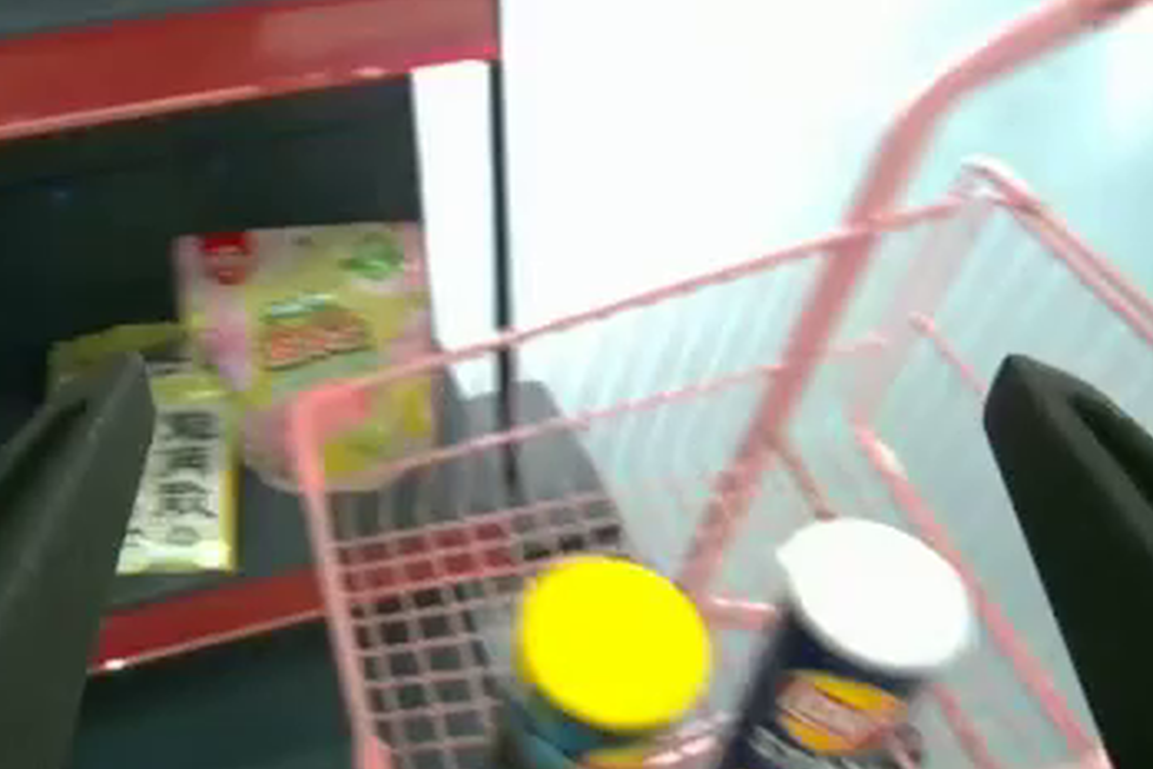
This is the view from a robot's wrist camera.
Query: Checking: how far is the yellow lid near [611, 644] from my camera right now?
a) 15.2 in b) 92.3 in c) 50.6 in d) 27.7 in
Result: a)
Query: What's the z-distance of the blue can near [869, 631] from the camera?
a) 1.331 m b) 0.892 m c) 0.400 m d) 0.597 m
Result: c)
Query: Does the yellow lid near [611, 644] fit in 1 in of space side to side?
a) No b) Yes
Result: a)
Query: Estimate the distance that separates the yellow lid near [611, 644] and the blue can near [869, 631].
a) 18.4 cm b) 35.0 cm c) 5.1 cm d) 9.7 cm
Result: d)
